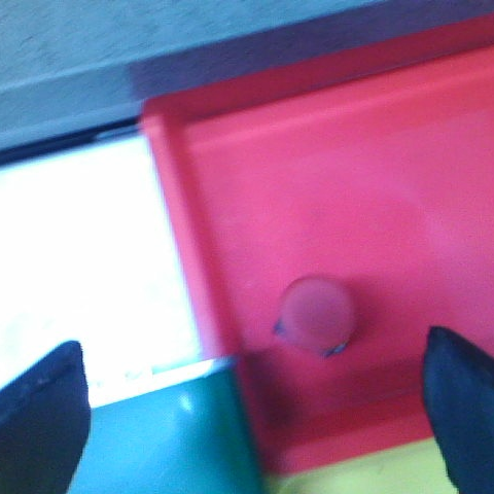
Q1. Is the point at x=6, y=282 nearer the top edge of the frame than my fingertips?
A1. yes

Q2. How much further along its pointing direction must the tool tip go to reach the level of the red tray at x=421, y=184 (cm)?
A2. ~24.1 centimeters

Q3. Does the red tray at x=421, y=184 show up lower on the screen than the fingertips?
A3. no

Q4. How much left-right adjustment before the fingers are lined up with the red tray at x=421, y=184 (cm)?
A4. 11.2 centimeters to the right

